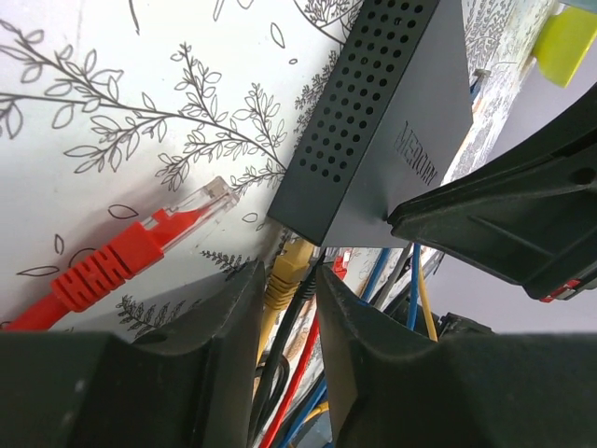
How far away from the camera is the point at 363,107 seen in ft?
0.41

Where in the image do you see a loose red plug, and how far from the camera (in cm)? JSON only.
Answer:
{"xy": [141, 246], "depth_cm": 8.2}

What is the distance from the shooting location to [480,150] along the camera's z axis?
562 millimetres

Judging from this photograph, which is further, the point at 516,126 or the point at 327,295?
the point at 516,126

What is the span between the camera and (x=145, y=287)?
4.11 inches

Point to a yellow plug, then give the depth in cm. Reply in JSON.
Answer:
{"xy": [287, 273], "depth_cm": 14.7}

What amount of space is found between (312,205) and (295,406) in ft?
0.86

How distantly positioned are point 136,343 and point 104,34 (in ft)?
0.19

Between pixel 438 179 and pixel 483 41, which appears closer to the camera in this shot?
pixel 438 179

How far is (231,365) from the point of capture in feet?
0.25

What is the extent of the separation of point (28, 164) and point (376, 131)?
0.10 m

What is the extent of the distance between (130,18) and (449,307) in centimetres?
89.4

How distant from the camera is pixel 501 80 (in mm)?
417

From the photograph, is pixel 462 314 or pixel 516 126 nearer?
pixel 516 126

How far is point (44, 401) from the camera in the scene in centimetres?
2.9

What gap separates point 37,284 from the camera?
3.05 inches

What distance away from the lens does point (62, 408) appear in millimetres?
29

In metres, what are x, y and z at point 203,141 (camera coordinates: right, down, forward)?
(-0.023, -0.023, 0.097)

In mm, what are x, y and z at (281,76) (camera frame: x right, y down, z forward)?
(-3, -45, 109)
